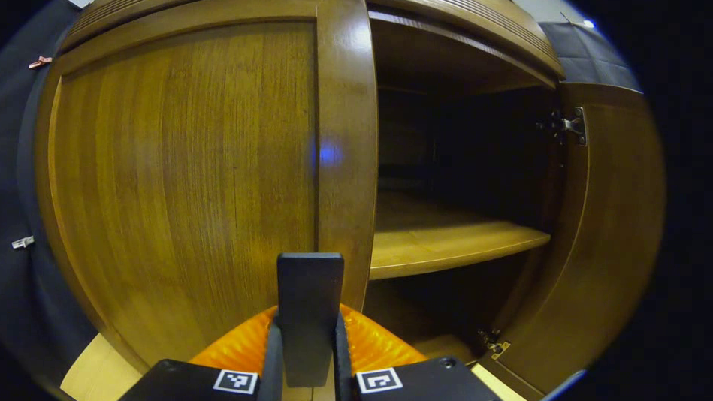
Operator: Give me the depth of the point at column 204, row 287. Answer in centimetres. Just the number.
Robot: 12.6
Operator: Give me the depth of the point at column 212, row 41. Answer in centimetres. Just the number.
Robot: 9.1
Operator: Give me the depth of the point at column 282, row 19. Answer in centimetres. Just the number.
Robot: 10.0
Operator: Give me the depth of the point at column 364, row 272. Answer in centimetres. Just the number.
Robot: 15.0
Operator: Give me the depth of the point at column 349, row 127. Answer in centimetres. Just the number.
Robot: 12.7
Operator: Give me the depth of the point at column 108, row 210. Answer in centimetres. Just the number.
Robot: 9.2
